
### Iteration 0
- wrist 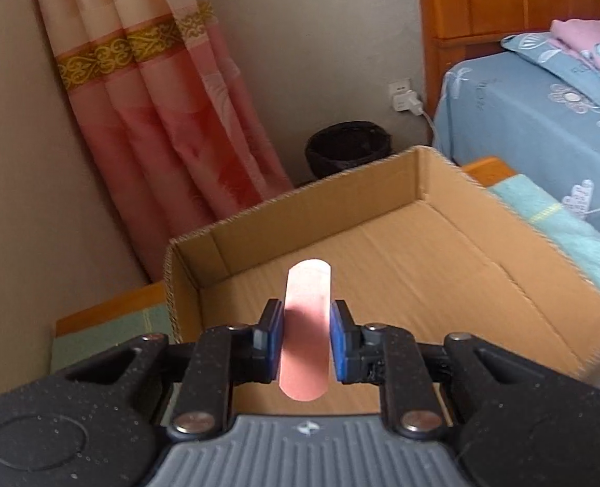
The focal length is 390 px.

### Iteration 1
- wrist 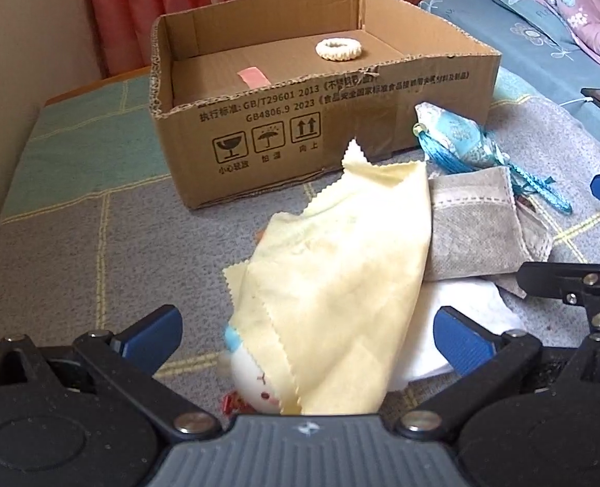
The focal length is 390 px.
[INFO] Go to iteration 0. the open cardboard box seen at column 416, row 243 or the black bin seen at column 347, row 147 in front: the open cardboard box
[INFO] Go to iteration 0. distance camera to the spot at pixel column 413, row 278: 12 inches
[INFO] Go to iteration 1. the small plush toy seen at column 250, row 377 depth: 6 inches
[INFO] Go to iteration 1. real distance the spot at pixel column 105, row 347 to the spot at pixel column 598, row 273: 7 inches
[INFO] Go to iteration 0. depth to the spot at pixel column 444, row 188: 13 inches
